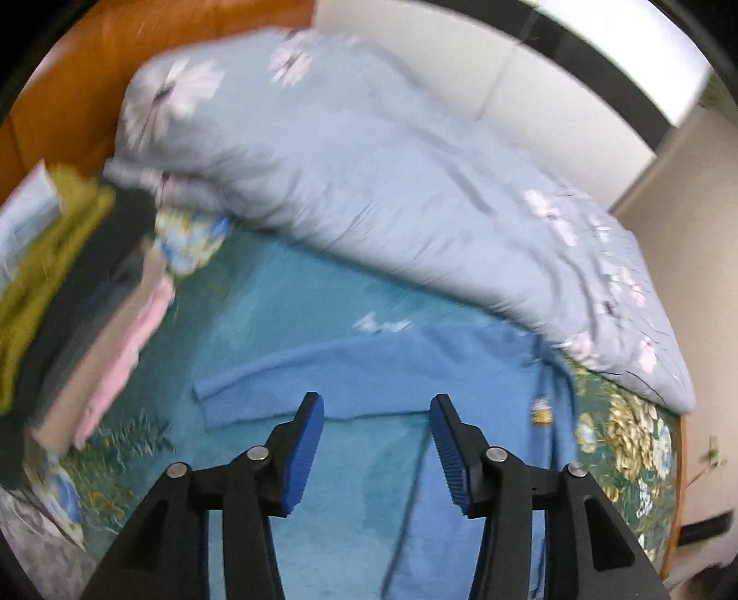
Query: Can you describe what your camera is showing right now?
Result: Two black gripper fingers are above a bed where a blue garment is spread out, with a stack of folded fabric on the left and a pale floral bedcover bunched up behind.
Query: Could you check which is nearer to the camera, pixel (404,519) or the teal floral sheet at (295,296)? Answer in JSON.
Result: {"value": "pixel (404,519)"}
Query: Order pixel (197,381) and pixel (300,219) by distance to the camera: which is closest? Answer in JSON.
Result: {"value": "pixel (197,381)"}
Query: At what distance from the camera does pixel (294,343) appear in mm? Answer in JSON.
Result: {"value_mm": 393}
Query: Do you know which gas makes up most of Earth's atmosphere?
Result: Nitrogen
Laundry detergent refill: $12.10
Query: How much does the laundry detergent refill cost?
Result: The laundry detergent refill costs $12.10.
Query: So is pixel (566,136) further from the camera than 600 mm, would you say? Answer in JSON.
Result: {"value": true}
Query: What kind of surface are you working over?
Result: I'm working over a bed covered with a teal floral sheet.
